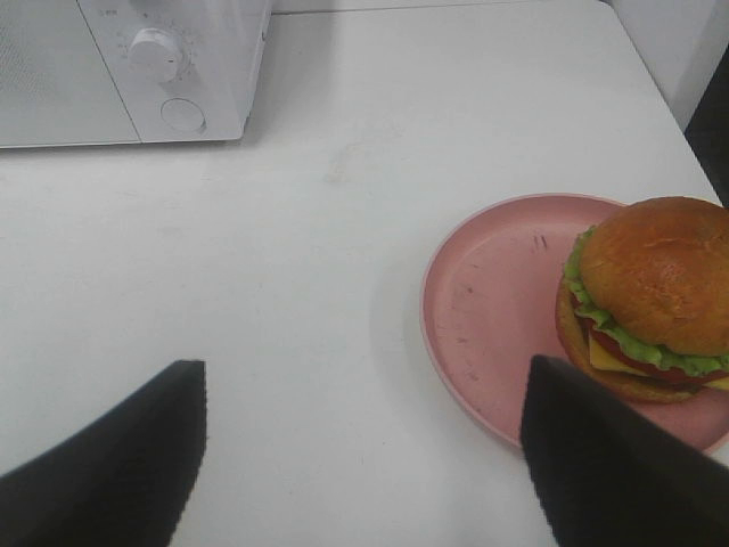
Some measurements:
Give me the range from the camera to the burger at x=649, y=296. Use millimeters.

298 millimeters

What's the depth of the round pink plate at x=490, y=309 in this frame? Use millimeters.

402 millimeters

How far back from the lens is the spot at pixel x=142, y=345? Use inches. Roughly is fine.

16 inches

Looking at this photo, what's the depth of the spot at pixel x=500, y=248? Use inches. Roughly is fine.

17 inches

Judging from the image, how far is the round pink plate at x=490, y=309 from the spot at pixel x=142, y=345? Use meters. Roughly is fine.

0.24 meters

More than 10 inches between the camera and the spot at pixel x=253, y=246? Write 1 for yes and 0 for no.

1

